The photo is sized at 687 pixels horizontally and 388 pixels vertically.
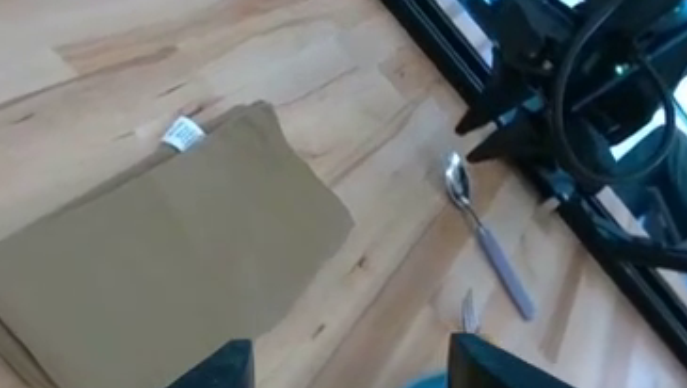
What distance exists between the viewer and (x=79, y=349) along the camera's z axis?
257 mm

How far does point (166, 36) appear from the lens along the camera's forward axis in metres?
0.431

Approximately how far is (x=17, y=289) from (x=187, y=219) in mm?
104

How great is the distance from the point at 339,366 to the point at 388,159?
215 mm

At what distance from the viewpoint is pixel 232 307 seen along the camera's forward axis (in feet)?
1.090

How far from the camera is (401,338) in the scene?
0.424 m

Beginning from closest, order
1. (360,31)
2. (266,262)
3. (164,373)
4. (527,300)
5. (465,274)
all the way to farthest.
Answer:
(164,373), (266,262), (465,274), (527,300), (360,31)

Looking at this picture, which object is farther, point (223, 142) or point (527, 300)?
point (527, 300)

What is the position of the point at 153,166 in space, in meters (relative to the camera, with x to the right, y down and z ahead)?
(-0.109, -0.015, 0.342)

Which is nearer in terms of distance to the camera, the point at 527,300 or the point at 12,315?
the point at 12,315

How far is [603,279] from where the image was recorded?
0.691 m

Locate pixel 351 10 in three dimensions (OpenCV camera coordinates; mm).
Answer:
(5, -182, 636)

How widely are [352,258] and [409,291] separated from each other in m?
0.055

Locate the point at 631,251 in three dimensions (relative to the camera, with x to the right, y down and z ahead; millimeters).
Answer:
(315, 65, 694)

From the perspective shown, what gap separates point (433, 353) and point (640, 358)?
33.3cm

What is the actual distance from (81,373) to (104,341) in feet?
0.064

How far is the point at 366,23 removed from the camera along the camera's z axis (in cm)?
64.2

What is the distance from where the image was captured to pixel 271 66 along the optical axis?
0.495 meters

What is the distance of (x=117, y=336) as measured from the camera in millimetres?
274

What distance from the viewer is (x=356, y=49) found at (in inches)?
23.60

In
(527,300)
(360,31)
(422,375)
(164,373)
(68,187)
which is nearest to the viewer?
(164,373)

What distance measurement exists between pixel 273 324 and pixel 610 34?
31.1cm
